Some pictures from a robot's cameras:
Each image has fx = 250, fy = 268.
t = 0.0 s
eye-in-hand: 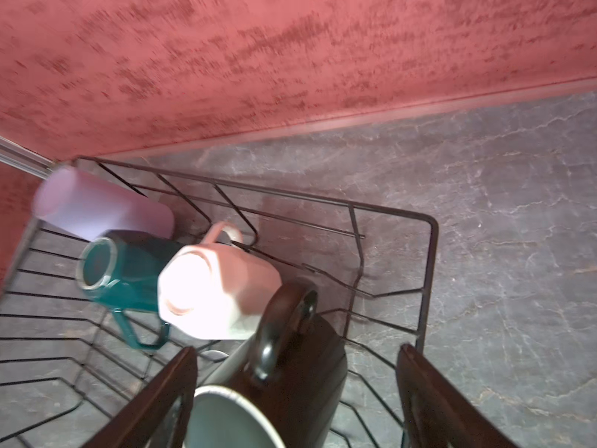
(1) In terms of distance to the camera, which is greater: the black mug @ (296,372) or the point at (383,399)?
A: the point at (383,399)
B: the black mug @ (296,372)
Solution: A
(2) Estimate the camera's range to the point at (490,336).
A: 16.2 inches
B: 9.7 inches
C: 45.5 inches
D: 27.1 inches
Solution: B
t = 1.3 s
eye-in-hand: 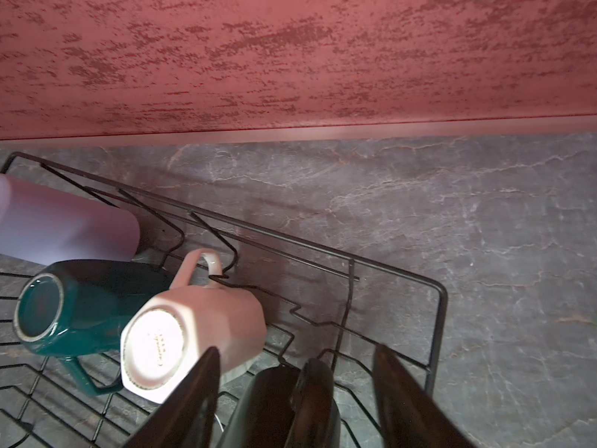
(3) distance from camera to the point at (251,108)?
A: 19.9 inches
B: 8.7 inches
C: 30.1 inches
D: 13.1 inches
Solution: D
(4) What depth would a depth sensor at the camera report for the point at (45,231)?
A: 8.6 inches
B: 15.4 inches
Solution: A
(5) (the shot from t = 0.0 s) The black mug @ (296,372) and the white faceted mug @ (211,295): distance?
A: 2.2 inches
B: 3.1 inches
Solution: B
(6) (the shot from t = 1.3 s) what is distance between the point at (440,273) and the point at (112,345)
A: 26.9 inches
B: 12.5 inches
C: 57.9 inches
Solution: B
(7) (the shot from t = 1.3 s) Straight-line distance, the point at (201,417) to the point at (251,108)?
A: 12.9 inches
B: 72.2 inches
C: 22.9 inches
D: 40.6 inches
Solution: A
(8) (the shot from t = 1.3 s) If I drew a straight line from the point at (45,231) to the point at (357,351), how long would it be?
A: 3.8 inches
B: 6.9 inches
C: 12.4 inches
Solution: C
